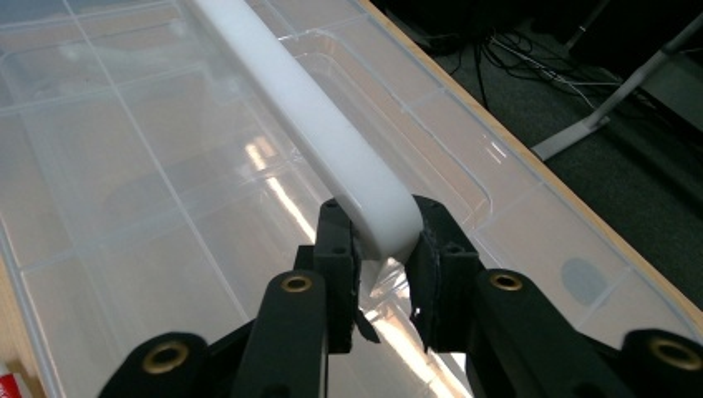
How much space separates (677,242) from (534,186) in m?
1.314

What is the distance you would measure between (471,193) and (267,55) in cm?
29.6

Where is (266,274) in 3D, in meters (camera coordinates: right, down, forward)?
(-0.068, 0.061, 0.292)

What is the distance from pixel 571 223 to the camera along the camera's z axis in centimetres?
37.8

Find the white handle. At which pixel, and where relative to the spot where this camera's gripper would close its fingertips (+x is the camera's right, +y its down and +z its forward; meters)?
(315, 131), offset (-0.018, -0.025, -0.013)

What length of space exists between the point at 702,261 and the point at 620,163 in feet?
1.405

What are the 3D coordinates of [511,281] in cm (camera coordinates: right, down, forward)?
(3.1, 1.6, 7.0)

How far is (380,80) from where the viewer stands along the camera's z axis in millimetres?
440

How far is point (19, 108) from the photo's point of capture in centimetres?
32.2

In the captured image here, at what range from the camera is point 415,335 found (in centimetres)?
28.7

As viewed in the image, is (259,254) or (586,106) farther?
(586,106)

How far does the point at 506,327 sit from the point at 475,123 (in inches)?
15.96

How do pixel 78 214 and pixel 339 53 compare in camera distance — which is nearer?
pixel 78 214

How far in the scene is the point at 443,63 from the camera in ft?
5.163

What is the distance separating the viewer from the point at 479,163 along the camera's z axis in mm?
396

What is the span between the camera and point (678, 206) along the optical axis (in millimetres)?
1368

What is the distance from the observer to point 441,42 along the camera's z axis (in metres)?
1.608

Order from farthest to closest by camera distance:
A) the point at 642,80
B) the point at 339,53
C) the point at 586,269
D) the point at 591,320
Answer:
the point at 642,80 → the point at 339,53 → the point at 586,269 → the point at 591,320
